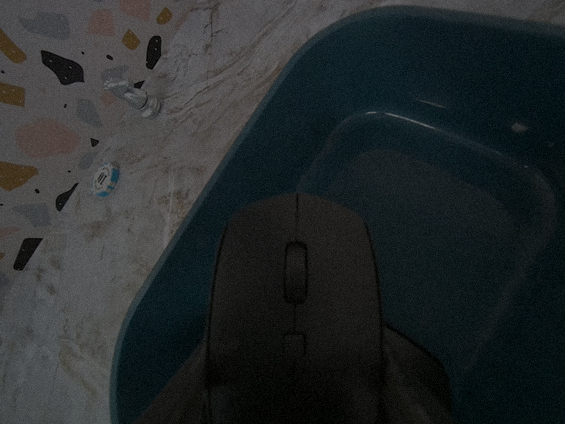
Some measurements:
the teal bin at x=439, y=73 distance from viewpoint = 12.1 cm
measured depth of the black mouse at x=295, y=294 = 6.8 cm
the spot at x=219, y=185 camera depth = 13.6 cm
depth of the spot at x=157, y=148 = 28.0 cm
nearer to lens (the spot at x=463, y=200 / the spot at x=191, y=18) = the spot at x=463, y=200
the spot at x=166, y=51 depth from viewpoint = 32.7 cm
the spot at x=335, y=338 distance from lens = 6.7 cm
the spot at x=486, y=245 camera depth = 12.0 cm
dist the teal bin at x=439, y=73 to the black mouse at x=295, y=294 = 13.1 cm
